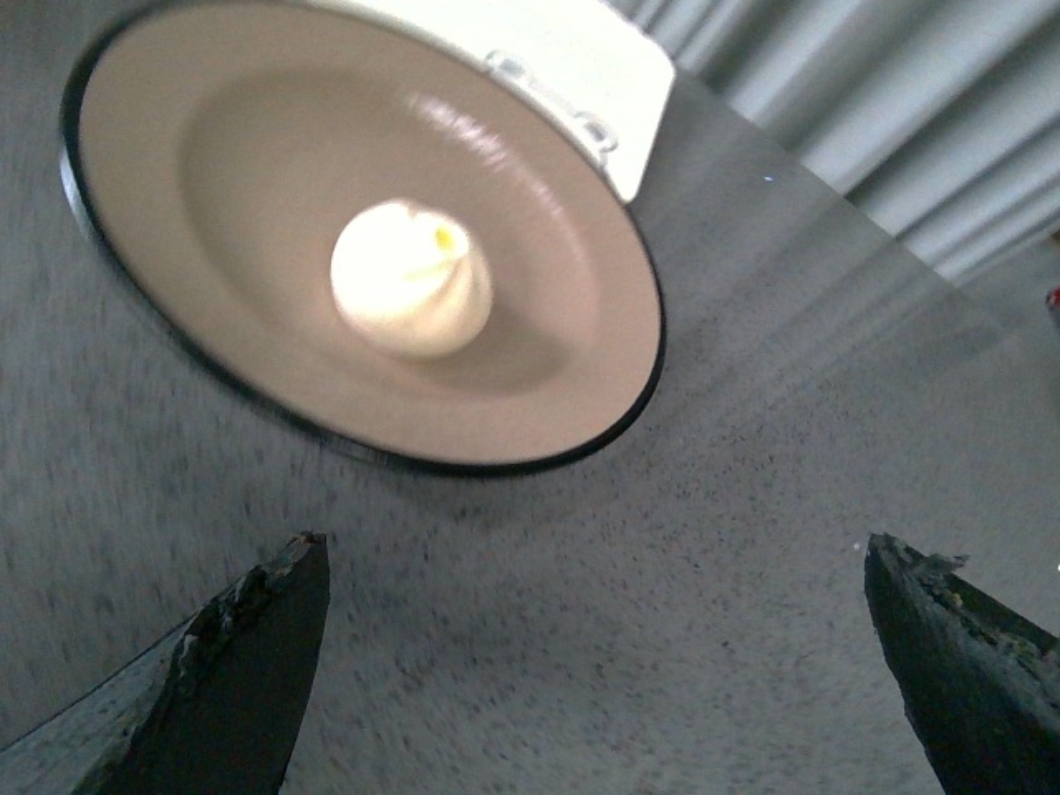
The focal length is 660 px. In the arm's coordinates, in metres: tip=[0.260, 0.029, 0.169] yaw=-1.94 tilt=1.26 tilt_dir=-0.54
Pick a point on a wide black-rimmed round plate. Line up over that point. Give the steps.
Wide black-rimmed round plate: at (234, 128)
Spot straight below the gripper: (346, 733)
Error right in the picture ≈ -0.090 m
Error up in the picture ≈ 0.184 m
Picture right, in the arm's axes = (cos(yaw), sin(yaw)) = (cos(-1.94), sin(-1.94)) = (-0.361, -0.933)
Picture up, in the arm's axes = (-sin(yaw), cos(yaw)) = (0.933, -0.361)
Move = error right · picture right + error up · picture up = -0.090 · (-0.361, -0.933) + 0.184 · (0.933, -0.361) = (0.204, 0.018) m
New position = tip + move = (0.260, 0.029) + (0.204, 0.018) = (0.464, 0.047) m
Length of the move = √(0.204² + 0.018²) = 0.205 m
Lined up to begin with (within 0.02 m)? 0.205 ≥ 0.02, so no
